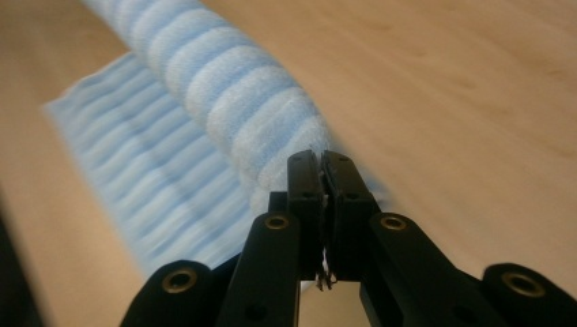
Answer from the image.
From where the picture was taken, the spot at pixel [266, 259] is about 6.0 centimetres away.
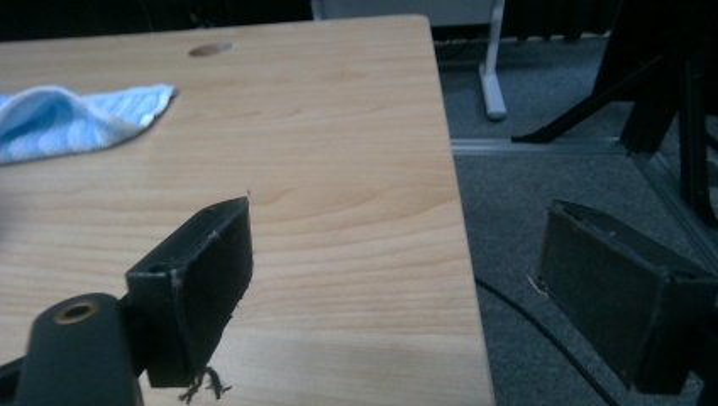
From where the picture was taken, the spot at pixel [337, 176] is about 21.8 centimetres away.
